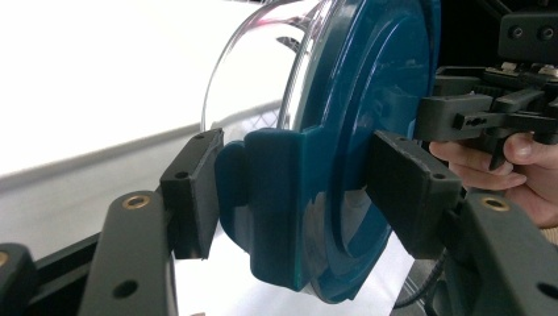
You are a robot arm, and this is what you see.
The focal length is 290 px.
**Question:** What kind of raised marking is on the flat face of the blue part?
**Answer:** Curved, rounded ridges

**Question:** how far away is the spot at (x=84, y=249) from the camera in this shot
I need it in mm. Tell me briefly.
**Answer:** Relative to the camera, the spot at (x=84, y=249) sits at a depth of 70 mm.

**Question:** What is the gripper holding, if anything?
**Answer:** The gripper is holding a clear container with a dark teal-blue lid, turned on its side.

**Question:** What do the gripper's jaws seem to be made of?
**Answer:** Black plastic, with brass-coloured inserts

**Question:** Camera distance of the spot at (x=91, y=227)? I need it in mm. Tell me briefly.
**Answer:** From the lens, the spot at (x=91, y=227) is about 296 mm away.

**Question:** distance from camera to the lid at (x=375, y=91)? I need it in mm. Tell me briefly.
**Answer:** Looking through the camera, the lid at (x=375, y=91) is about 104 mm away.

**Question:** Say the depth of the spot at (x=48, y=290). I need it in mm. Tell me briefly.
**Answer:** In this image, the depth of the spot at (x=48, y=290) is roughly 61 mm.

